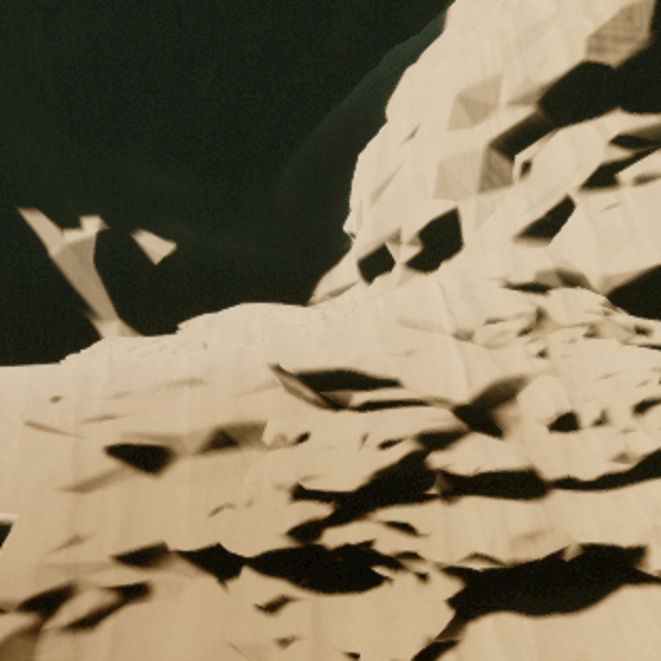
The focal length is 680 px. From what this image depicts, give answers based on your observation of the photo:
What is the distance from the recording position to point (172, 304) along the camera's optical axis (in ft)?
69.8

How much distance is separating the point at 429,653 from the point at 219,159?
20.9m

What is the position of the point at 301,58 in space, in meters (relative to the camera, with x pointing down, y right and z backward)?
(-9.96, -0.83, -26.91)

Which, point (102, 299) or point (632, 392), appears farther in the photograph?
point (102, 299)

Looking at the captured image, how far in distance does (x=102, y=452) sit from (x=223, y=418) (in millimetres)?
2315

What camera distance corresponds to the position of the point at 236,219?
79.7 feet

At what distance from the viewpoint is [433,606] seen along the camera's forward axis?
9027 millimetres

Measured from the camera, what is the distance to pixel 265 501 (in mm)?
10849

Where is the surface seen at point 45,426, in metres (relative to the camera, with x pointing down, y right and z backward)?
(1.88, -5.18, -13.46)

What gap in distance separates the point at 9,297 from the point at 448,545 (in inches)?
625

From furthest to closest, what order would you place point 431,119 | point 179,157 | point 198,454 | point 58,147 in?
point 179,157
point 58,147
point 431,119
point 198,454

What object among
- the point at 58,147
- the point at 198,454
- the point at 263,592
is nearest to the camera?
the point at 263,592

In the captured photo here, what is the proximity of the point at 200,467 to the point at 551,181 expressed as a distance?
916 centimetres

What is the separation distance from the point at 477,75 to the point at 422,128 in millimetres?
2090

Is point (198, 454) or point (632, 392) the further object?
point (198, 454)

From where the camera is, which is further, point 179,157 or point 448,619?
point 179,157

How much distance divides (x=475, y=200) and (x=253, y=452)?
7955 millimetres

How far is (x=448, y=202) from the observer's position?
53.9 feet

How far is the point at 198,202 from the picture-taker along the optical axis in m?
24.3

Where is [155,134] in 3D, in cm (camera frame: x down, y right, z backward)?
(-654, -574, -2533)

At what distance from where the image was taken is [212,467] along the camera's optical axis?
12.2m

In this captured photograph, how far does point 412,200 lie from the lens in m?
17.1

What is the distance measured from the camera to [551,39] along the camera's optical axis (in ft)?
47.0
